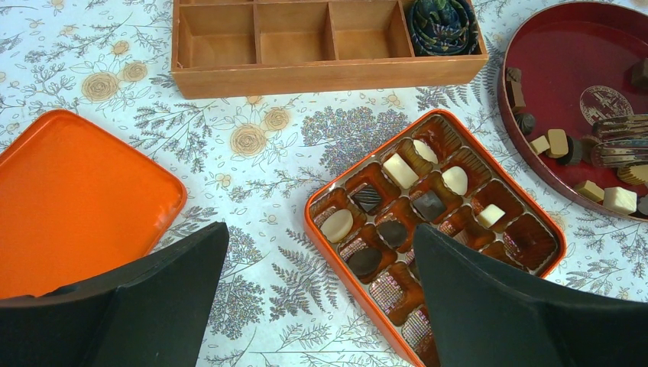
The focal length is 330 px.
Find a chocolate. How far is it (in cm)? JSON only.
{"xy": [365, 260], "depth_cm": 31.0}
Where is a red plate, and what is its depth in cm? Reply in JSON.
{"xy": [579, 43], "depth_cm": 44.3}
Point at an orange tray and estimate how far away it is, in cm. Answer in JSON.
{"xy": [93, 200], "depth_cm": 32.7}
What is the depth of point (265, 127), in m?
0.370
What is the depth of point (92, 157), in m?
0.341
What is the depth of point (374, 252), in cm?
31.0
